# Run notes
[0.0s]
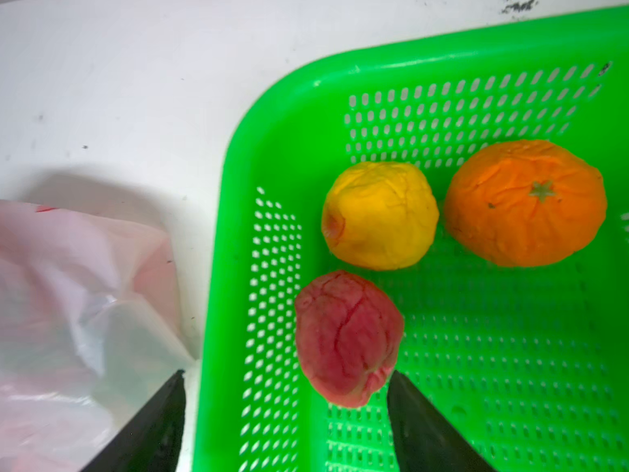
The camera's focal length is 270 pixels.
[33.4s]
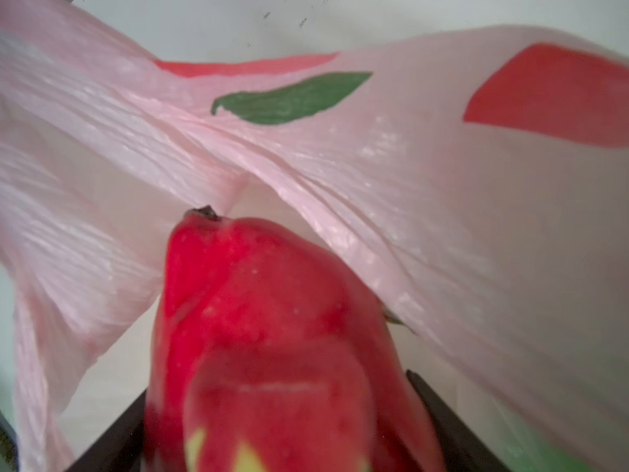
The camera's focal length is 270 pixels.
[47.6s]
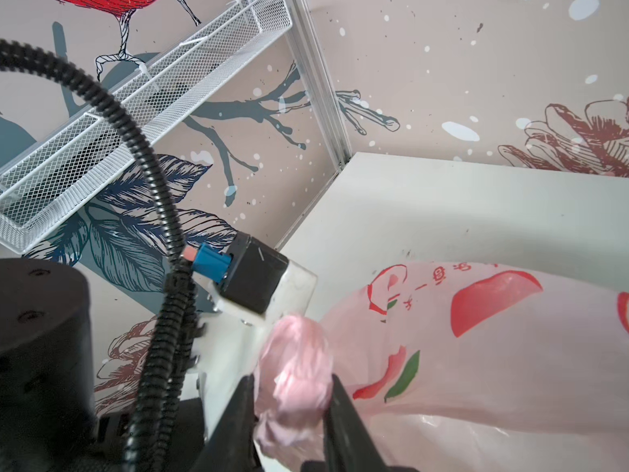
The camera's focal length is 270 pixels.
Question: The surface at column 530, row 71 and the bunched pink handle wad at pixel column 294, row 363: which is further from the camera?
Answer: The surface at column 530, row 71.

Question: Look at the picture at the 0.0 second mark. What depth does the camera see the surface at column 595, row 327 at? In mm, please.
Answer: About 192 mm.

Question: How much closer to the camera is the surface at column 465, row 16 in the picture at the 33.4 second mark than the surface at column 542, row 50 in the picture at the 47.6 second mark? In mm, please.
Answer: 101 mm.

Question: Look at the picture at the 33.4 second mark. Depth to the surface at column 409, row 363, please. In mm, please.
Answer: About 143 mm.

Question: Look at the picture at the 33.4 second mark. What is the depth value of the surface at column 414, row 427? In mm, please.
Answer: About 76 mm.

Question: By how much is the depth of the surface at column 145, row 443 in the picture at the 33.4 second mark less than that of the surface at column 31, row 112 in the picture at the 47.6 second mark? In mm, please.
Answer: 236 mm.

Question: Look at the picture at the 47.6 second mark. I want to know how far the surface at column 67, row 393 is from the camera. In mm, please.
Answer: About 87 mm.

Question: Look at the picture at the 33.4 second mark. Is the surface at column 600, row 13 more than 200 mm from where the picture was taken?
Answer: Yep.

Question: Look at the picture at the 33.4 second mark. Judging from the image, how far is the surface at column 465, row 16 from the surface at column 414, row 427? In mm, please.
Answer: About 351 mm.

